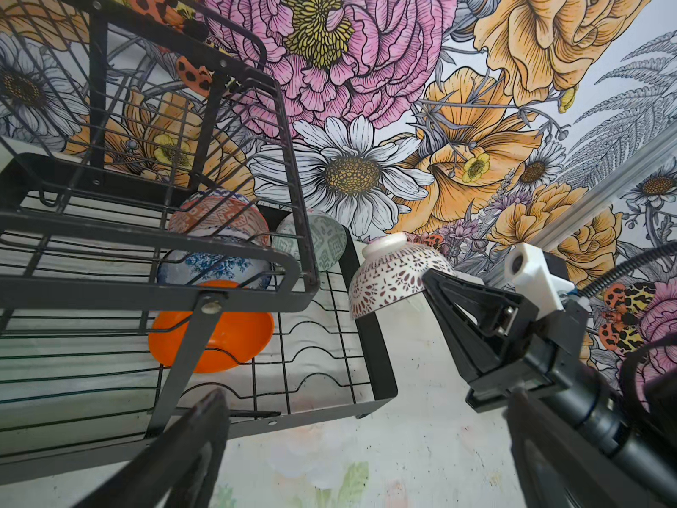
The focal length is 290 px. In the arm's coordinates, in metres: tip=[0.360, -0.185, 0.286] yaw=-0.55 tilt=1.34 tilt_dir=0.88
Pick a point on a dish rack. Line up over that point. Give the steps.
Dish rack: at (76, 397)
Going straight down, the gripper lands: below the picture
Gap right in the picture ≈ -0.139 m
Gap up in the picture ≈ 0.064 m
Picture right, in the arm's axes = (cos(yaw), sin(yaw)) = (cos(-0.55), sin(-0.55)) = (0.853, -0.523)
Picture up, in the arm's axes = (-sin(yaw), cos(yaw)) = (0.523, 0.853)
Move = gap right · picture right + gap up · picture up = -0.139 · (0.853, -0.523) + 0.064 · (0.523, 0.853) = (-0.085, 0.127) m
Goal = tip + move = (0.360, -0.185) + (-0.085, 0.127) = (0.275, -0.058) m
Length of the move = √((-0.085)² + 0.127²) = 0.153 m
Lined up before moving (within 0.02 m)? 0.153 ≥ 0.02, so no
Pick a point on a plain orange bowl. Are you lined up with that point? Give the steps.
Plain orange bowl: at (242, 334)
Going straight down, the gripper lands: below the picture
Gap right in the picture ≈ -0.029 m
Gap up in the picture ≈ 0.141 m
Picture right, in the arm's axes = (cos(yaw), sin(yaw)) = (cos(-0.55), sin(-0.55)) = (0.853, -0.523)
Picture up, in the arm's axes = (-sin(yaw), cos(yaw)) = (0.523, 0.853)
Move = gap right · picture right + gap up · picture up = -0.029 · (0.853, -0.523) + 0.141 · (0.523, 0.853) = (0.049, 0.135) m
Goal = tip + move = (0.360, -0.185) + (0.049, 0.135) = (0.409, -0.050) m
Length of the move = √(0.049² + 0.135²) = 0.144 m
Lined up (within 0.02 m)? 0.144 ≥ 0.02, so no
